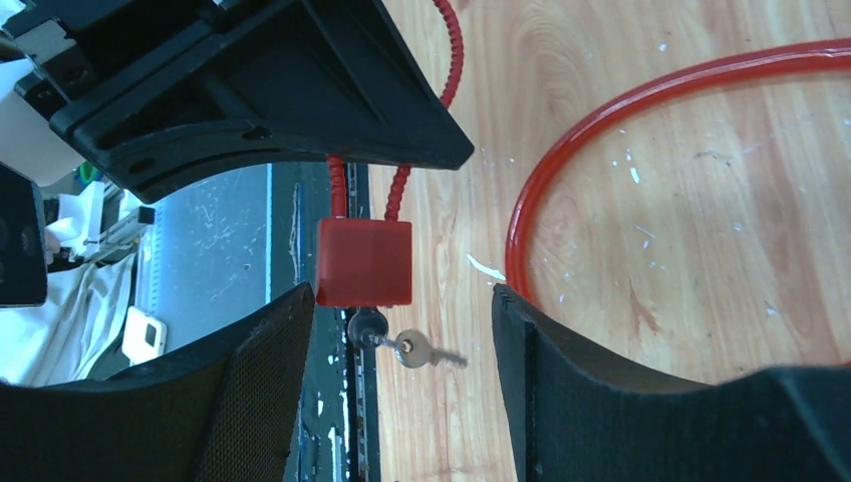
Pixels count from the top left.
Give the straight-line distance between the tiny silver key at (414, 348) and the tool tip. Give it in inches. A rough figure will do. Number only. 1
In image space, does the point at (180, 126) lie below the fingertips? no
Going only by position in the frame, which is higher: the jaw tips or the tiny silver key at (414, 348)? the jaw tips
